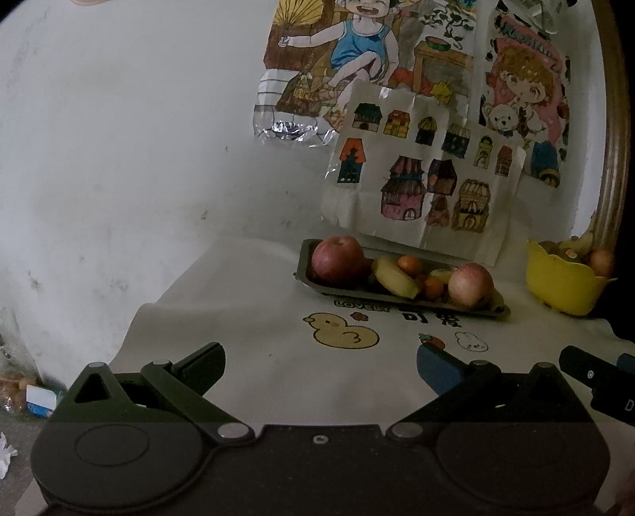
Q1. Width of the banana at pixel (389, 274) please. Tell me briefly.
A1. The physical width of the banana at pixel (389, 274) comes out to 2.9 cm.

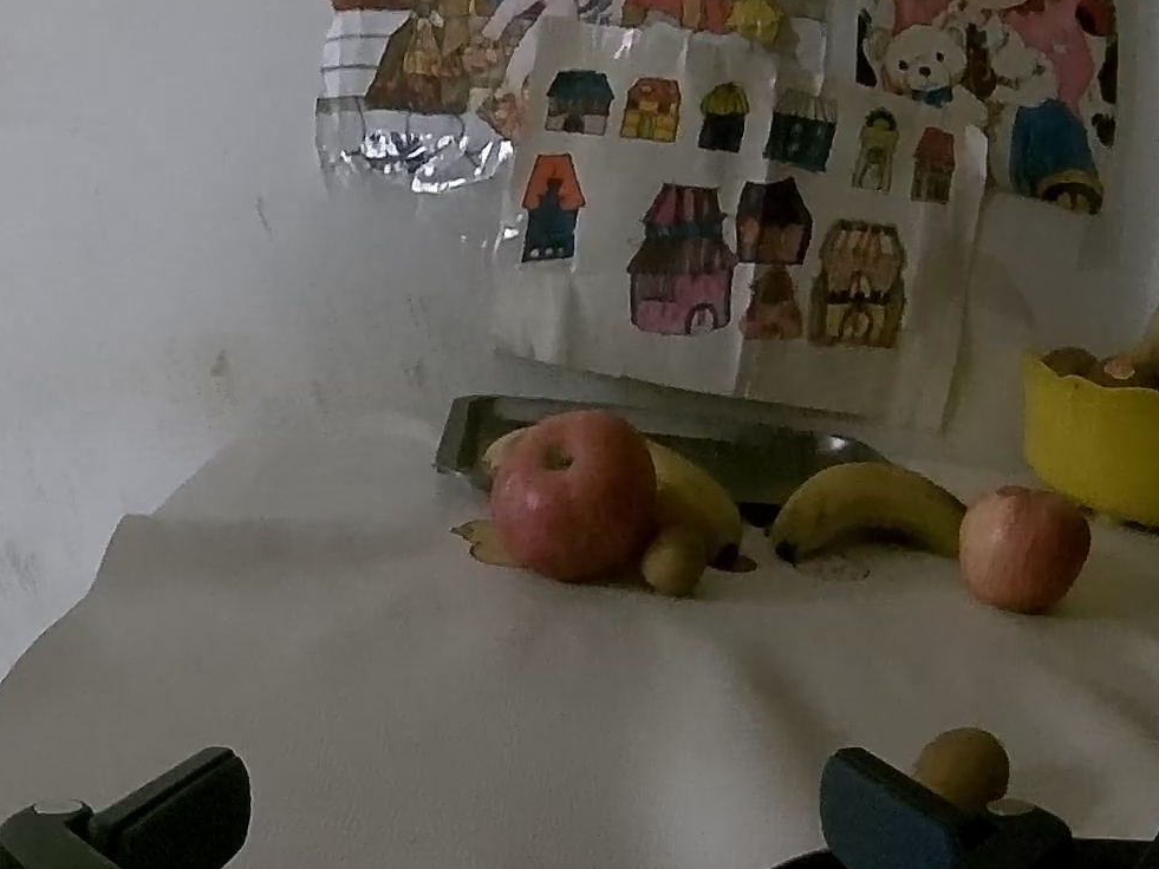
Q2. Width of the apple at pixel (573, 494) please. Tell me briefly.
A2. The physical width of the apple at pixel (573, 494) comes out to 6.6 cm.

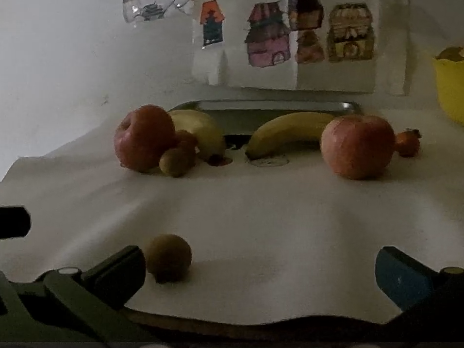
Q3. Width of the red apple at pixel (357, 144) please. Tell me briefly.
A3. The physical width of the red apple at pixel (357, 144) comes out to 6.9 cm.

